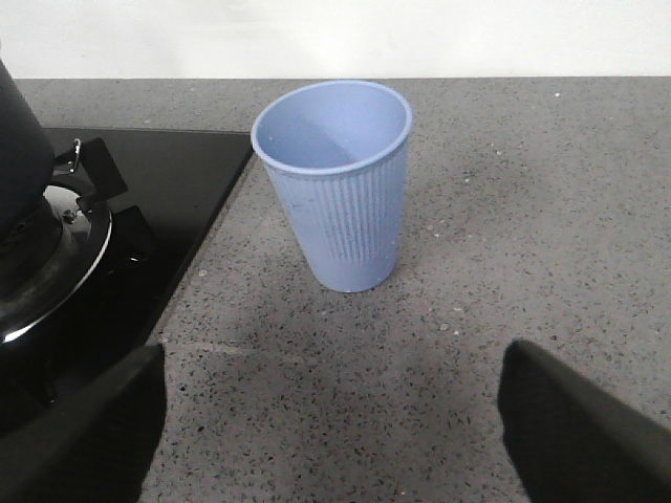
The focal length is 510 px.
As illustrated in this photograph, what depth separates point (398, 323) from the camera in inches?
11.72

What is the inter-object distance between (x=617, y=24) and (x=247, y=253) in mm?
348

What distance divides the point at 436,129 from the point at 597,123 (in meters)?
0.123

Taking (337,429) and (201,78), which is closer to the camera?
(337,429)

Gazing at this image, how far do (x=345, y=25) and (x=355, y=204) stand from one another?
0.286m

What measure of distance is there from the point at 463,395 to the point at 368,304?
77 mm

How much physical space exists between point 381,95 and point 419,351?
14.1cm

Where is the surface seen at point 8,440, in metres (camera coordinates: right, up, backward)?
(-0.045, -0.027, -0.070)

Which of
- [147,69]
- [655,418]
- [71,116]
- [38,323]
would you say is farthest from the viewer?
[147,69]

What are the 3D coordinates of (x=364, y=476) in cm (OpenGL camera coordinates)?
(1.2, -11.0, -24.2)

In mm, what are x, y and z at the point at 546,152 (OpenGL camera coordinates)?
(156, 67, -389)

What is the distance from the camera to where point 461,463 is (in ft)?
0.787

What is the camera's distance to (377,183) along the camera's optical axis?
240mm

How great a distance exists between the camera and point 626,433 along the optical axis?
2.85 inches

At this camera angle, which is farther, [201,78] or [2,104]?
[201,78]

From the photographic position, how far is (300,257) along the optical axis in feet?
1.132

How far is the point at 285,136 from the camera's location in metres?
0.283

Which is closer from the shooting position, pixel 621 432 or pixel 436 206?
pixel 621 432

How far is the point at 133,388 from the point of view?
0.289ft

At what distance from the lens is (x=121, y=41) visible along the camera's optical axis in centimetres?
53.2

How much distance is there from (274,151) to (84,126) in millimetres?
316

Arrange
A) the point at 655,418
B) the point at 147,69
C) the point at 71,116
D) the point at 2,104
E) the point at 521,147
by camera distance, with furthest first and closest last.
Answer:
1. the point at 147,69
2. the point at 71,116
3. the point at 521,147
4. the point at 2,104
5. the point at 655,418

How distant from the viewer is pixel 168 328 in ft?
1.041
